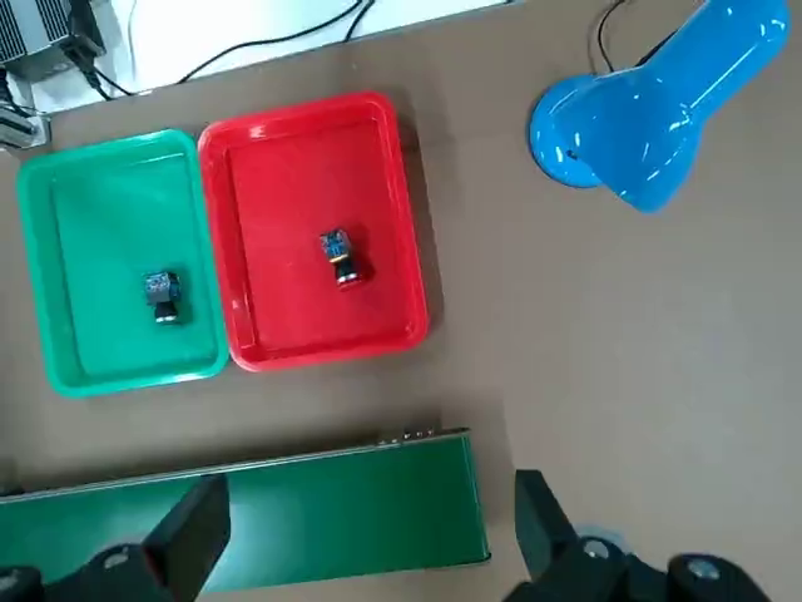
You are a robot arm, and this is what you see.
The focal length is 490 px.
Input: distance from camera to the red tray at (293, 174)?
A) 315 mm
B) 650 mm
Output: B) 650 mm
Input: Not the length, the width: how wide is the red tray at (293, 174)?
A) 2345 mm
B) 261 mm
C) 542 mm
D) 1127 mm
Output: B) 261 mm
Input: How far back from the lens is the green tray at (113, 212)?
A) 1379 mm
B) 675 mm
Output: B) 675 mm
